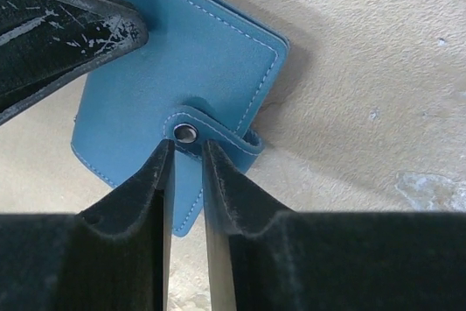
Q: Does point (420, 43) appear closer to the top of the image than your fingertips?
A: yes
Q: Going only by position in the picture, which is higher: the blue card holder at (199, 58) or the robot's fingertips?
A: the blue card holder at (199, 58)
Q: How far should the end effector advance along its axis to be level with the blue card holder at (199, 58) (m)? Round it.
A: 0.02 m
